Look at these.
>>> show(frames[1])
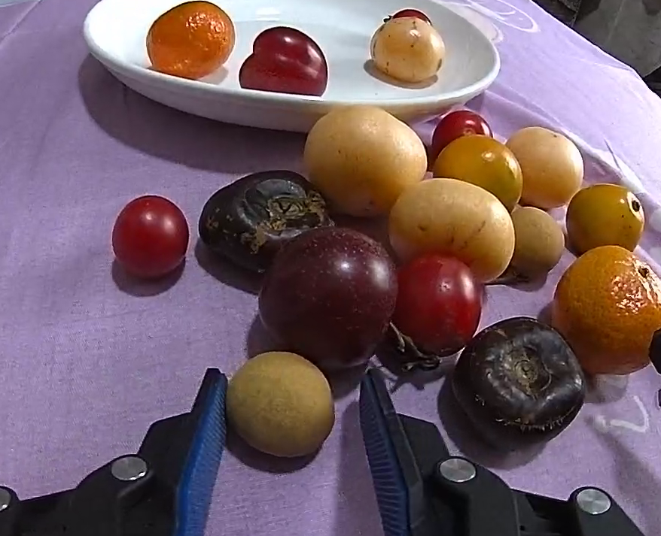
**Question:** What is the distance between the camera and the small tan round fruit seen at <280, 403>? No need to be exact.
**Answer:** 11cm

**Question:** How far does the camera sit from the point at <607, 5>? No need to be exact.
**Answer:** 133cm

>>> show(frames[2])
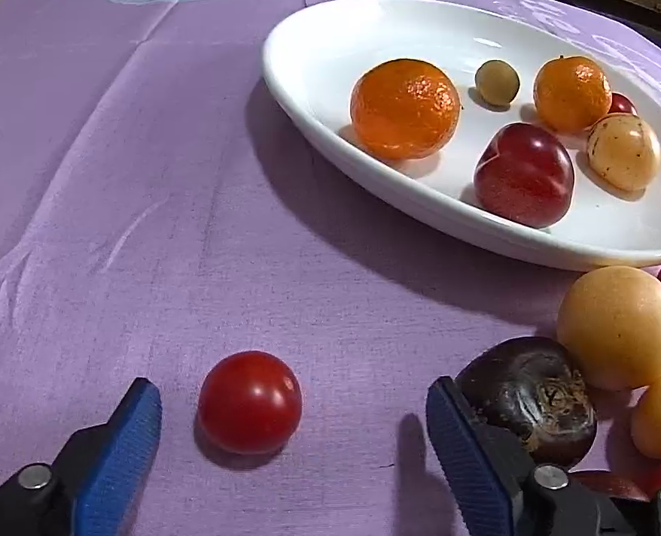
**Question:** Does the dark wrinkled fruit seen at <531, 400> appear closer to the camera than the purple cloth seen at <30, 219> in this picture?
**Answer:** Yes

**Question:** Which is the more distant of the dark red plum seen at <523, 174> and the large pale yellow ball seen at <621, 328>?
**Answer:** The dark red plum

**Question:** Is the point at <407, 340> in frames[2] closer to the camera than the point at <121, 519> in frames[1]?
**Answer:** No

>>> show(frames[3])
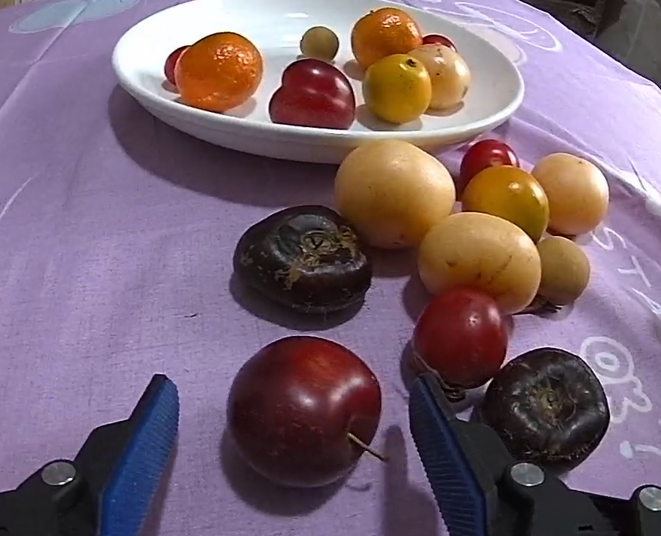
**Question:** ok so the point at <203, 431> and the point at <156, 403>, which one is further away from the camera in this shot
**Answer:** The point at <203, 431>

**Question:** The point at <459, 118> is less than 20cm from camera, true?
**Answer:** No

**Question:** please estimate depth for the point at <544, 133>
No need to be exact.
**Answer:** 27cm

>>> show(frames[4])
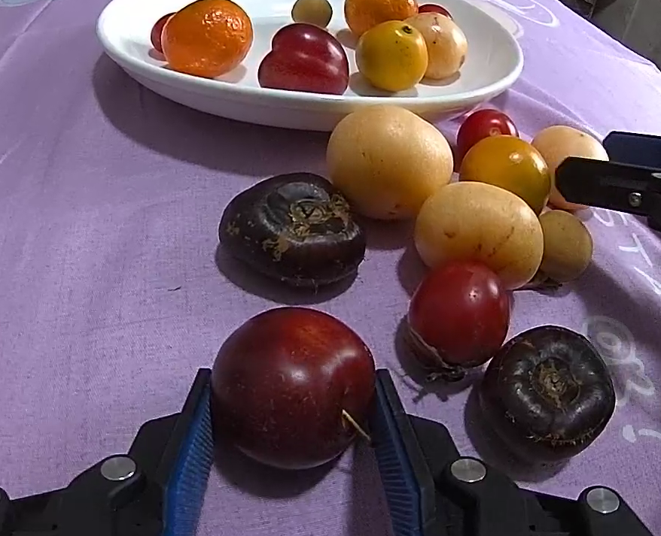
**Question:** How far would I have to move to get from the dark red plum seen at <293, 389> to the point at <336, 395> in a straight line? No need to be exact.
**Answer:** 1cm

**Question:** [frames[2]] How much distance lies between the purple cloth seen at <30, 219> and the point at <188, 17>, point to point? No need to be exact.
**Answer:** 25cm

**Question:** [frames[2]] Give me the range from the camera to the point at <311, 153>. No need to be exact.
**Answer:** 21cm

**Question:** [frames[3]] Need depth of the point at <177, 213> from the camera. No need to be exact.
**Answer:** 20cm

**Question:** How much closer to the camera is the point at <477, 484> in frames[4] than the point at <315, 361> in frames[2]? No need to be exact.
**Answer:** 7cm

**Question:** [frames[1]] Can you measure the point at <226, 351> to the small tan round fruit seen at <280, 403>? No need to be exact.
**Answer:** 4cm

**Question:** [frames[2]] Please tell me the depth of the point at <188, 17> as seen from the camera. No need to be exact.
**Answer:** 33cm

